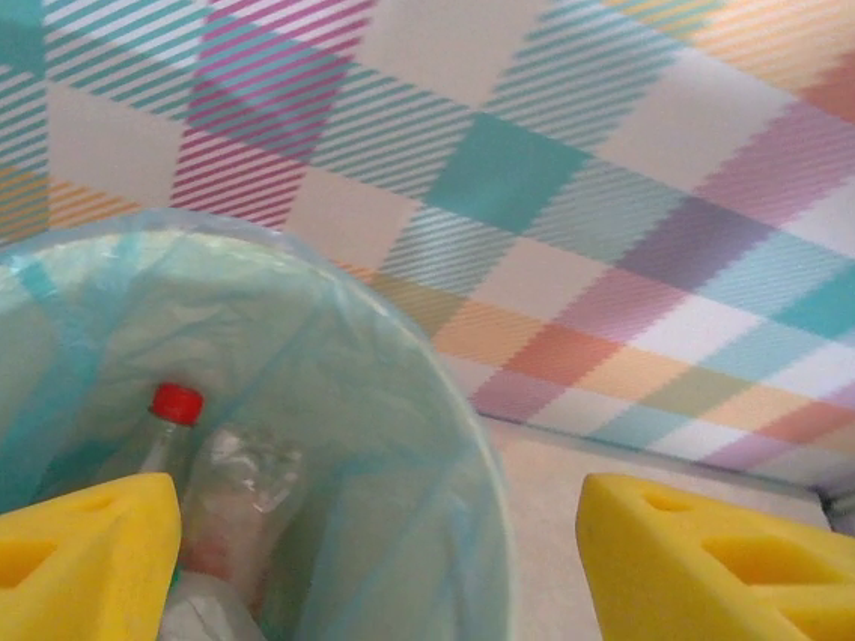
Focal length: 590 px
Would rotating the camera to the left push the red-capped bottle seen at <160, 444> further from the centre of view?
no
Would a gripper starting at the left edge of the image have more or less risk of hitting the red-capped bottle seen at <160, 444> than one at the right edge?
more
